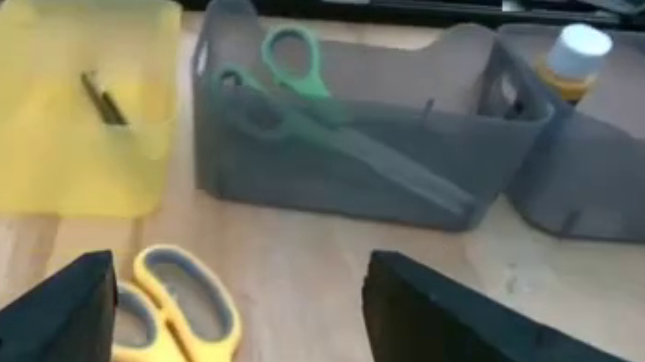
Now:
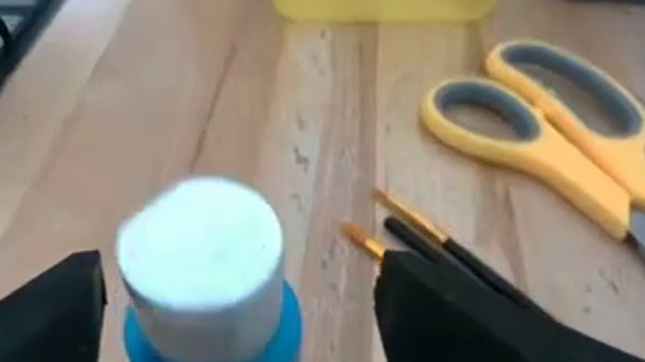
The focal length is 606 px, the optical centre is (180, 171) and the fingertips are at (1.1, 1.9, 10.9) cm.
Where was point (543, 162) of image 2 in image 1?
out of view
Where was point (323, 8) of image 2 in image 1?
[13, 201]
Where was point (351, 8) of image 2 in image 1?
[37, 202]
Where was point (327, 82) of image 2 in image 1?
[0, 280]
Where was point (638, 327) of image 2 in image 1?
out of view
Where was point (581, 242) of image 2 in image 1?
out of view
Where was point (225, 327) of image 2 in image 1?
out of view
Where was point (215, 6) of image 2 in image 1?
out of view
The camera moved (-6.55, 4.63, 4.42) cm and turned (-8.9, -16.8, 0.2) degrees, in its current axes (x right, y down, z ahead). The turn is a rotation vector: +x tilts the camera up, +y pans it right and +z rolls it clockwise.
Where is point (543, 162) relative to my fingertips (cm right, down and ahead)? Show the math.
Match in image 1: out of view, so can't triangulate
Depth by eye: about 21.5 cm
Right of the camera = (x - centre x) * depth / focal length = (543 - 180) * 21.5 / 606 = 12.9 cm
Down from the camera = (y - centre y) * depth / focal length = (162 - 171) * 21.5 / 606 = -0.3 cm
Offset = (right, down, depth) - fingertips = (12.9, -0.3, 21.5) - (1.1, 1.9, 10.9) = (11.8, -2.2, 10.6) cm
Is that point where the fingertips would close? no
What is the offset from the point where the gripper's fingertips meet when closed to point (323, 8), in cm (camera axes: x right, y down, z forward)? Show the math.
Match in image 1: (13, 201)
Lens distortion: small
Corrected for the turn = (13, 201) rotated by (8.9, 16.8, -0.2) degrees = (195, 107)
Shift in x = 195 - 323 = -128 px
Pixels from centre = 195 - 180 = 15 px
Depth = (focal length * move right - pixels from centre * move ahead) / shift = (606 * (-6.55) - 15 * 4.42) / (-128) = (-3969.3 - 66.3) / (-128) = -4035.6 / (-128) = 31.5 cm
Right of the camera = (x - centre x) * depth / focal length = (323 - 180) * 31.5 / 606 = 7.4 cm
Down from the camera = (y - centre y) * depth / focal length = (8 - 171) * 31.5 / 606 = -8.5 cm
Offset = (right, down, depth) - fingertips = (7.4, -8.5, 31.5) - (1.1, 1.9, 10.9) = (6.3, -10.4, 20.6) cm
Is that point where the fingertips would close? no
